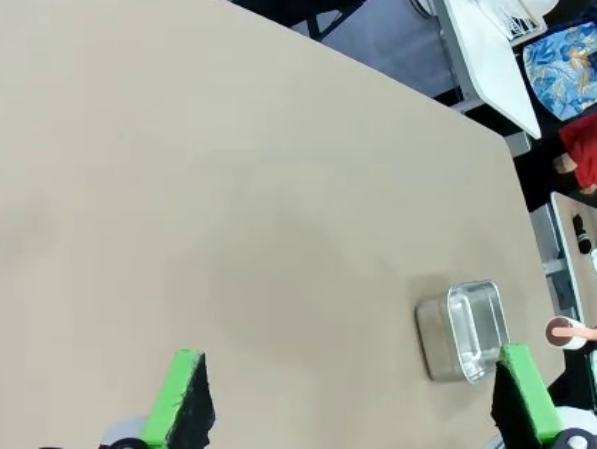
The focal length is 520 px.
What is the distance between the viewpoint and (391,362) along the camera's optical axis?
1.897 ft

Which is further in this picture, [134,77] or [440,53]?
[440,53]

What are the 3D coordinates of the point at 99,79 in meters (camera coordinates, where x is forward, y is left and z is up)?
(0.393, 0.165, 0.118)

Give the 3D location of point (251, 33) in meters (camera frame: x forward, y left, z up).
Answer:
(0.561, 0.056, 0.217)

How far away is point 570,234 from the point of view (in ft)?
6.548

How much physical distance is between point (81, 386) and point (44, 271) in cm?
8.1

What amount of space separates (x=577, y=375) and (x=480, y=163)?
133.5 centimetres

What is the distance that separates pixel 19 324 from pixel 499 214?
0.927 m

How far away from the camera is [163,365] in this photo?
0.368 m

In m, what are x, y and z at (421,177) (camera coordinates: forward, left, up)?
(0.771, -0.186, 0.072)

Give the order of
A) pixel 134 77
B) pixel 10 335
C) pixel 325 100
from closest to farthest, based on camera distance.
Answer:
pixel 10 335
pixel 134 77
pixel 325 100

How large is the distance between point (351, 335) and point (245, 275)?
149 mm

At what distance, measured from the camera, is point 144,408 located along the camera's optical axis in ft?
1.133

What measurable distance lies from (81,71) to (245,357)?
27.2 cm

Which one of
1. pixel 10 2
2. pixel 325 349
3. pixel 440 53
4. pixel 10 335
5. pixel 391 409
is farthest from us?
pixel 440 53

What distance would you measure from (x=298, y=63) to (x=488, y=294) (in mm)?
429

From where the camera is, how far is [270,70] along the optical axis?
0.565m

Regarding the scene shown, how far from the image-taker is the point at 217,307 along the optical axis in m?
0.423

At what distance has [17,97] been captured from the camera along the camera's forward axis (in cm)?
33.4

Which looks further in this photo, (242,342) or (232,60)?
(232,60)

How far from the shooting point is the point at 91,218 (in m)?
0.359

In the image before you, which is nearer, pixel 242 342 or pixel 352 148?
pixel 242 342

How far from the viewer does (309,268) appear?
521 mm
